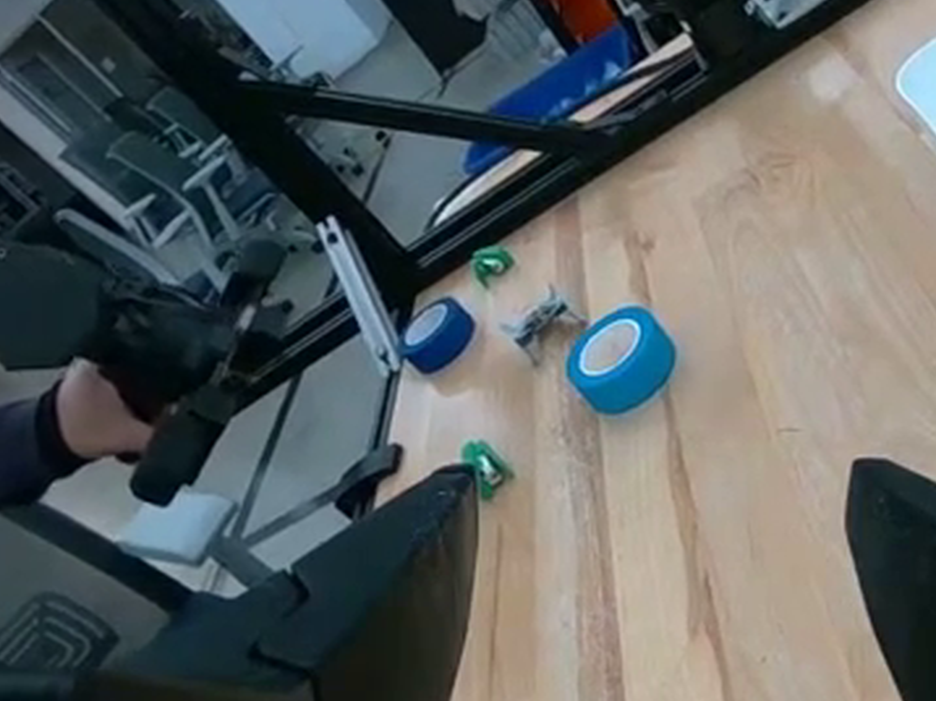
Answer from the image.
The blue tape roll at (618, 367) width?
2.3 in

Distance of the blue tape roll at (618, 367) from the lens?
18.7 in

